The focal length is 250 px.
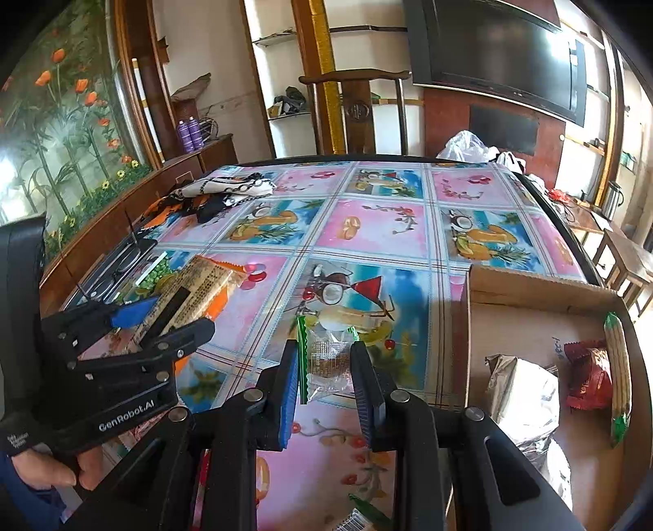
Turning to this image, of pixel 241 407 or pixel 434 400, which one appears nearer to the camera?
pixel 241 407

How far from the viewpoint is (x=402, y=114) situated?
0.817m

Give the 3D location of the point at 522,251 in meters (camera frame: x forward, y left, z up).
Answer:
(0.234, -0.245, 0.038)

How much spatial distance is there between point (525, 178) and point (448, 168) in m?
0.202

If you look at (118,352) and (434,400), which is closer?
(434,400)

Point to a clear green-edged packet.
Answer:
(326,355)

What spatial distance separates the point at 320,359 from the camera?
117 mm

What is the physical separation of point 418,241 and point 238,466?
0.913 ft

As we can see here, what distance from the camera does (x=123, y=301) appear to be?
0.276 m

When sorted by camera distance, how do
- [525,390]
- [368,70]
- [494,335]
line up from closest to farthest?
[525,390]
[494,335]
[368,70]

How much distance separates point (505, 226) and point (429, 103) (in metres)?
1.293

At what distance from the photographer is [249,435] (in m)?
0.063

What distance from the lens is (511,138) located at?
1.036 meters

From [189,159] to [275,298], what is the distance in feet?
4.615

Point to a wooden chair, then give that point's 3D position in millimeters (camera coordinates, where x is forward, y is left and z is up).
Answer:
(359,110), at (853, -155, 710)

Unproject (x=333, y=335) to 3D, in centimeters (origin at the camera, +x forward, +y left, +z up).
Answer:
(12.1, -0.5, -2.6)

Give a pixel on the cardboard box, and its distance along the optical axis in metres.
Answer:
(530, 294), 0.167 metres

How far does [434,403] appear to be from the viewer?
147 millimetres

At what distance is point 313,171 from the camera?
48.4 cm

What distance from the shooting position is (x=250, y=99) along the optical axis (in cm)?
127.5
